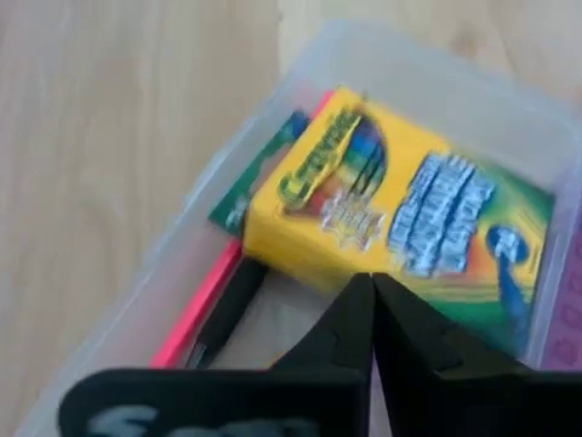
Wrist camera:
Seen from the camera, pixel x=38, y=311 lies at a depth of 16.1 centimetres.
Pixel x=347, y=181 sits 14.0 centimetres from the camera.
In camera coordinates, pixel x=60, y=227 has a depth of 17.7 centimetres.
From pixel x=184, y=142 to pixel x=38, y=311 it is 9.4 centimetres.
